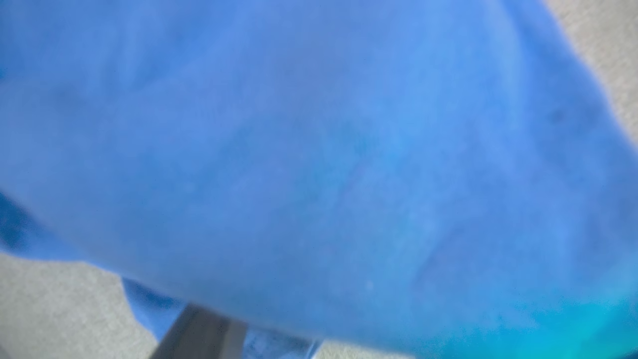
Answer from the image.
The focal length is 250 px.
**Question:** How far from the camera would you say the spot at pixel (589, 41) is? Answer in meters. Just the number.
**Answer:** 0.091

